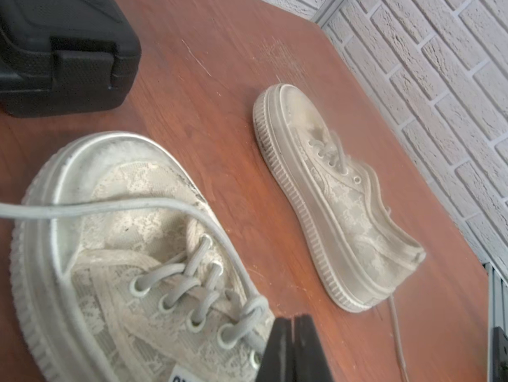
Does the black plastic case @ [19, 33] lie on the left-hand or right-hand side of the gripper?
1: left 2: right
1
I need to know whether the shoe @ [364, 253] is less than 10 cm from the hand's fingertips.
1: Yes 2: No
2
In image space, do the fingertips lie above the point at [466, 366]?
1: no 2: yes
2
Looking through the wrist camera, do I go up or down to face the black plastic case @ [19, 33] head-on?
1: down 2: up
2
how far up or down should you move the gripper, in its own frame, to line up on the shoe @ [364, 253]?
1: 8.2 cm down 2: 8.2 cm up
1
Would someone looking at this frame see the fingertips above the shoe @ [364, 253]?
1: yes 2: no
2
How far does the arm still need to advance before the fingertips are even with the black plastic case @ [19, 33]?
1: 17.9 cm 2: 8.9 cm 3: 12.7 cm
2
